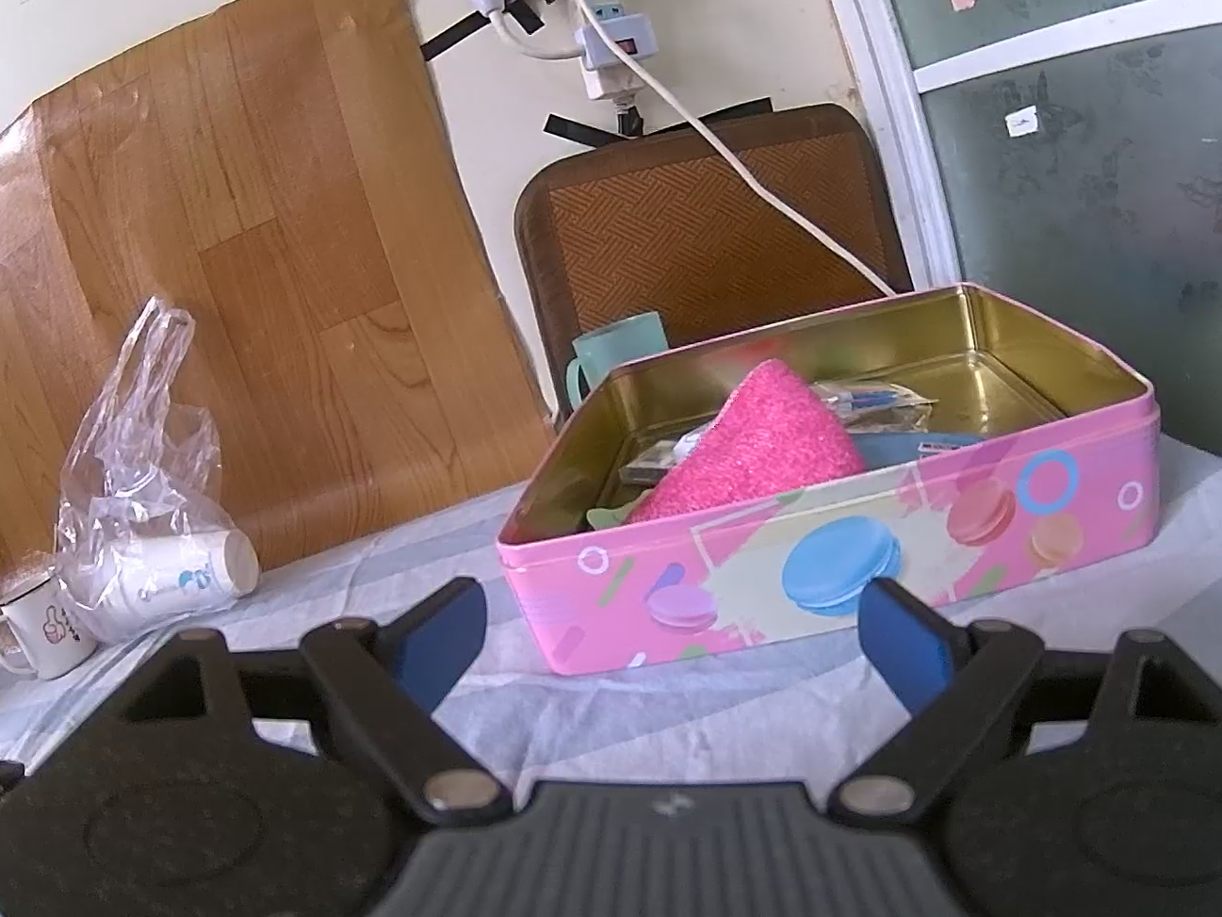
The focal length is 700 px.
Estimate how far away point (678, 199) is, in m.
0.565
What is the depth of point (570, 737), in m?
0.277
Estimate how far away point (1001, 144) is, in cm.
49.7
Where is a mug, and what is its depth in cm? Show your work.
Location: (624, 351)
Opposite edges: (566, 379), (660, 319)
Size in pixels = √((660 − 566)² + (379 − 319)²) = 112 px
Actual size ≈ 9.1 cm
Distance from the camera = focal length × actual size ÷ size in pixels = 700 × 9.1 ÷ 112 = 56.9 cm
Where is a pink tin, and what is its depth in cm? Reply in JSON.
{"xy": [836, 563], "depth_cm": 27.0}
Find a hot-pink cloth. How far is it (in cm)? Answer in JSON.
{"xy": [760, 454], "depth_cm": 34.8}
